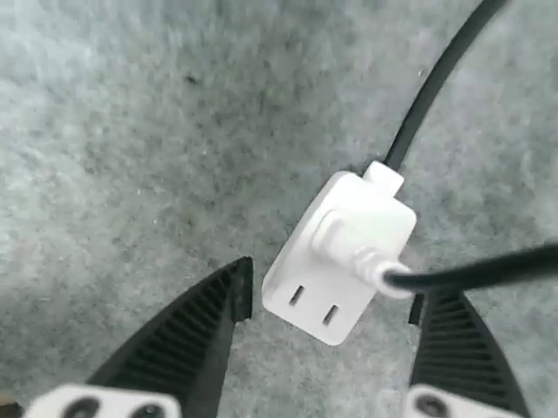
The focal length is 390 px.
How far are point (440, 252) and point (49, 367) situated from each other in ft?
0.50

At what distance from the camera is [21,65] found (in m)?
0.13

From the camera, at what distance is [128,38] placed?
12.5 centimetres

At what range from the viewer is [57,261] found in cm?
14.2

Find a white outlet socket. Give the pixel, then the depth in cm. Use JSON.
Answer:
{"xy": [312, 291], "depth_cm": 13.4}

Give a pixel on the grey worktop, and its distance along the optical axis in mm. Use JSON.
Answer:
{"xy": [113, 131], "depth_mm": 131}

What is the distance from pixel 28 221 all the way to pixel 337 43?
0.400ft

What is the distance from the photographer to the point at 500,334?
14.1 centimetres

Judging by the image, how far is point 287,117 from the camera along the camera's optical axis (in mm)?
128

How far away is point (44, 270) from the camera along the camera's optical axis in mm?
143

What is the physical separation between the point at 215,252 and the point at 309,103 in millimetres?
60

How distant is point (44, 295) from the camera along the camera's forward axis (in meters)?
0.14

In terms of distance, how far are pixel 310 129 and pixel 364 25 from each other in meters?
0.04

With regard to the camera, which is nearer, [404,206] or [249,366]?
[404,206]

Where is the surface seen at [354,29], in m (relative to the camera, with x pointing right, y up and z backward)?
(0.021, 0.056, -0.122)

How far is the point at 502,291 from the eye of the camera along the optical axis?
138 millimetres

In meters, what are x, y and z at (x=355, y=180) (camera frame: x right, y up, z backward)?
(0.021, 0.009, -0.122)
